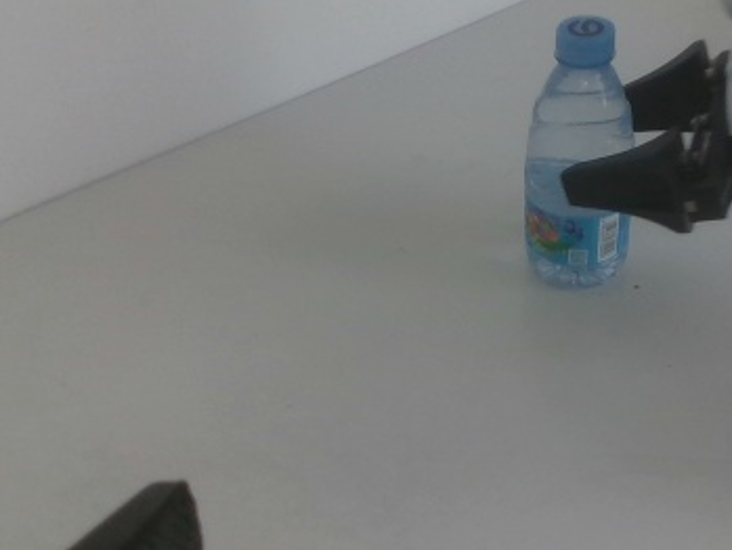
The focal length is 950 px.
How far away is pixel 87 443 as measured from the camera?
1.746 feet

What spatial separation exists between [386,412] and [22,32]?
13.55 inches

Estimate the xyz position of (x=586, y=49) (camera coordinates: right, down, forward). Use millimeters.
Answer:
(113, -116, 480)

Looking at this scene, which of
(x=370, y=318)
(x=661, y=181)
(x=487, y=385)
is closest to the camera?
(x=661, y=181)

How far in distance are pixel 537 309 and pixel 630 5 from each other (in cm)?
41.4

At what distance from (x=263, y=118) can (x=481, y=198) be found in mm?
211

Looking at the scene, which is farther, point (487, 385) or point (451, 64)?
point (451, 64)

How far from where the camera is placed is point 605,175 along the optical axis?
49.1 cm

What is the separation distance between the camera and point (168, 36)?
0.69 metres

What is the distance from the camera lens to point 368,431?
20.05 inches

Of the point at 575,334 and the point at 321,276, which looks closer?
the point at 575,334

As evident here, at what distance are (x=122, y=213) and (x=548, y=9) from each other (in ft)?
1.39

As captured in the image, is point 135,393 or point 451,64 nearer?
point 135,393

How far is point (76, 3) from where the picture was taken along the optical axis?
648 millimetres

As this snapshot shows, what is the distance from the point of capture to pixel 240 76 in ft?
2.45

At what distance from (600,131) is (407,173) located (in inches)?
8.35

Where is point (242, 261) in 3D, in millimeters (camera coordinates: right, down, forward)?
(-80, -9, 635)

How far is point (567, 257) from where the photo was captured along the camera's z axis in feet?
1.79

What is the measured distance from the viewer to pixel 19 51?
2.116ft

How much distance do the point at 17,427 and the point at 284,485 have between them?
0.16 meters

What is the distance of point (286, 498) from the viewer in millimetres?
485

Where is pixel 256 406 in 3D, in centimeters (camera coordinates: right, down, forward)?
(-6.0, 7.3, 53.6)

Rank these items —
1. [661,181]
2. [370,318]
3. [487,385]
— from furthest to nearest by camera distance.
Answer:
[370,318] > [487,385] > [661,181]
